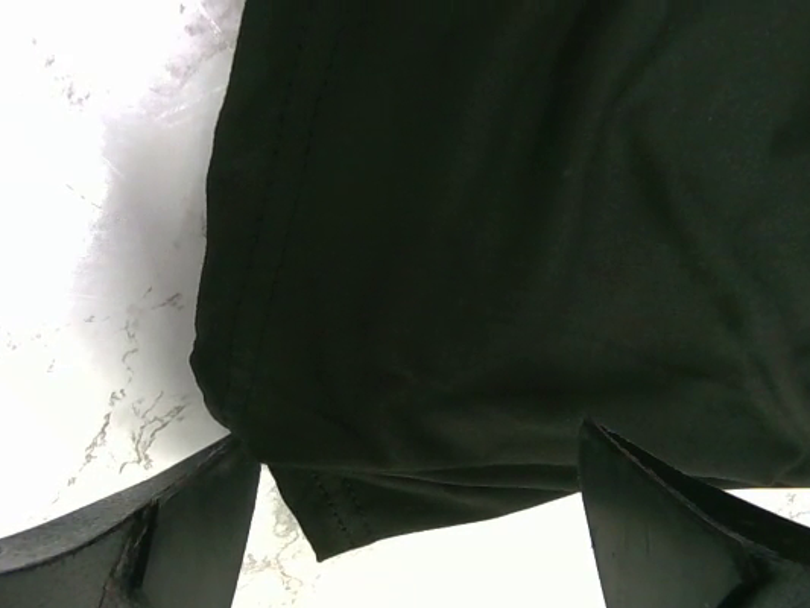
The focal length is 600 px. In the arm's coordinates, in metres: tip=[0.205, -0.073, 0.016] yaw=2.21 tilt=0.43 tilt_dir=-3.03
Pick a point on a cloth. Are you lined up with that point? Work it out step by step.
Cloth: pixel (502, 224)
Where the gripper would land: (414, 438)
Error right in the picture ≈ 0.022 m
Error up in the picture ≈ 0.052 m
Picture right, in the arm's axes = (cos(yaw), sin(yaw)) = (cos(2.21), sin(2.21)) = (-0.597, 0.803)
Picture up, in the arm's axes = (-sin(yaw), cos(yaw)) = (-0.803, -0.597)
Move = error right * picture right + error up * picture up = 0.022 * (-0.597, 0.803) + 0.052 * (-0.803, -0.597) = (-0.055, -0.013) m
New position = tip + move = (0.205, -0.073) + (-0.055, -0.013) = (0.150, -0.086) m
Distance to move = sqrt((-0.055)^2 + (-0.013)^2) = 0.057 m
Lined up (within 0.02 m)? 0.057 >= 0.02, so no
